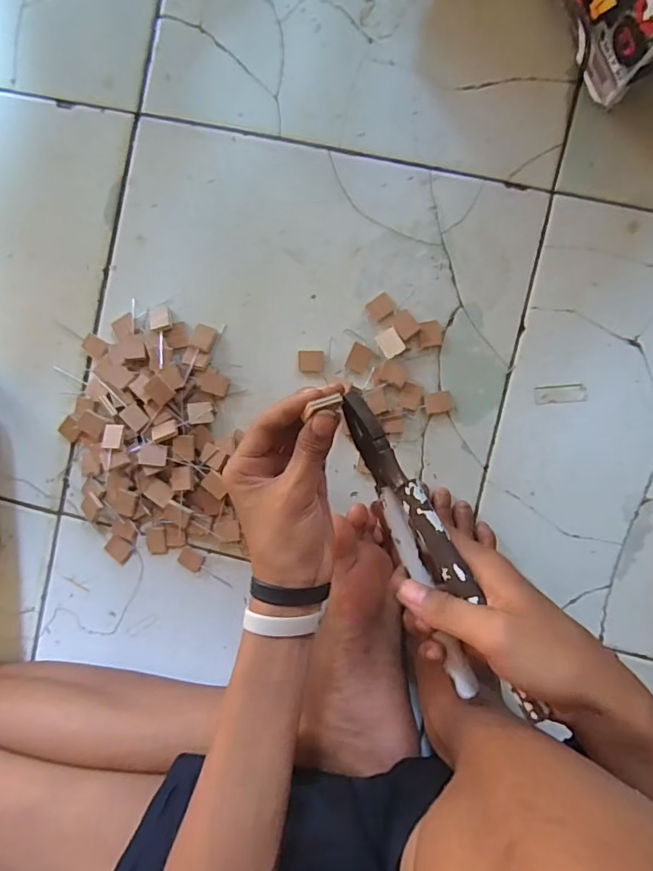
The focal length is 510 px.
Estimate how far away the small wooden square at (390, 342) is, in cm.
47.1
